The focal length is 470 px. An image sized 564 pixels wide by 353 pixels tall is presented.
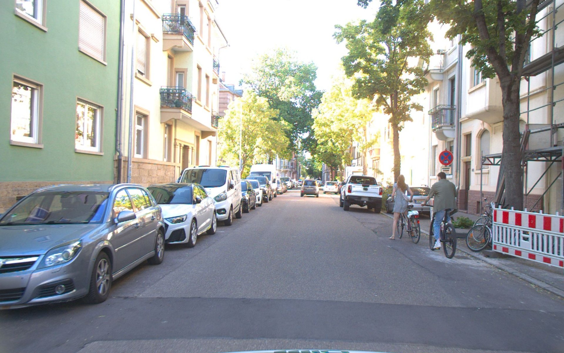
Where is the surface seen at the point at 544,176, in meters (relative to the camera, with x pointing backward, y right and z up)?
(-15.82, 8.61, -0.10)

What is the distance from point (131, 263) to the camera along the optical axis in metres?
7.07

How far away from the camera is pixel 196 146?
30.9 metres

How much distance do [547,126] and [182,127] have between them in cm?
1838

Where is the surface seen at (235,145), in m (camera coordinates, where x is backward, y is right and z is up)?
(-56.28, -6.03, 3.17)

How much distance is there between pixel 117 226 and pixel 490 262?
24.9 ft

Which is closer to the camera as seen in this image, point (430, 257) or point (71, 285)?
point (71, 285)

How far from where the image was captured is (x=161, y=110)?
74.4 ft

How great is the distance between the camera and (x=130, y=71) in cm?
1867

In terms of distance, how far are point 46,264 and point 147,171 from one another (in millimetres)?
16007

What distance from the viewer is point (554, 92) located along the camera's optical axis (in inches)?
603

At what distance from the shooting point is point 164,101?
75.2 ft

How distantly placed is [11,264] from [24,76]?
26.7ft

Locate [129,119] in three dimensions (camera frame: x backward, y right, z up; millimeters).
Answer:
(-18711, -6174, 2021)

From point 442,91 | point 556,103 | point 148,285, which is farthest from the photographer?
point 442,91

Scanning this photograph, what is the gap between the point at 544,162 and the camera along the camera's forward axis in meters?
15.8

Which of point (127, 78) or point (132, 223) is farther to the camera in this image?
point (127, 78)

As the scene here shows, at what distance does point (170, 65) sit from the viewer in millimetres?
24538

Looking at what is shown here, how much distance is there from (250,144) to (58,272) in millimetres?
48391

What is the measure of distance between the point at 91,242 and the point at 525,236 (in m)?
8.32

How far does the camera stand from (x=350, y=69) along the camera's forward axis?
26.1 metres

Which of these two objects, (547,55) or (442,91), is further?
(442,91)

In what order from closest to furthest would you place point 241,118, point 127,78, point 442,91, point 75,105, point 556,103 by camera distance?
point 556,103
point 75,105
point 127,78
point 442,91
point 241,118
